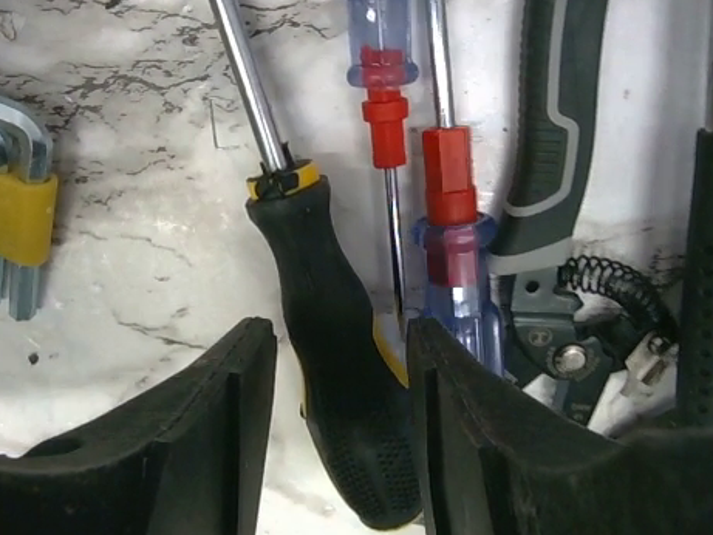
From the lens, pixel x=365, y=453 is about 153 millimeters away.
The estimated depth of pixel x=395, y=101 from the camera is 136 millimeters.
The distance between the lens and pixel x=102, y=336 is 169 millimeters.
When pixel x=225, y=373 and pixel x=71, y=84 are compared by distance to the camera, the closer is pixel x=225, y=373.
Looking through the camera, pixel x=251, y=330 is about 132 millimeters away.
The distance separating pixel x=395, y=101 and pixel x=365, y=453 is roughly 86 millimeters.
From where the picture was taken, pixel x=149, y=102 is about 144 millimeters away.
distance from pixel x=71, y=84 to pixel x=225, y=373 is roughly 84 millimeters
